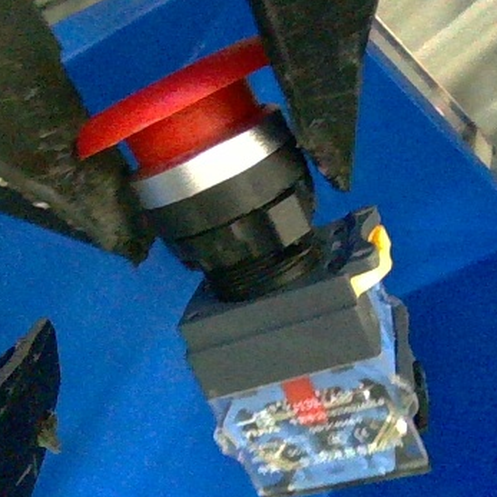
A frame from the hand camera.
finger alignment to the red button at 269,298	Left: 0.1 inches, then up: 0.5 inches.
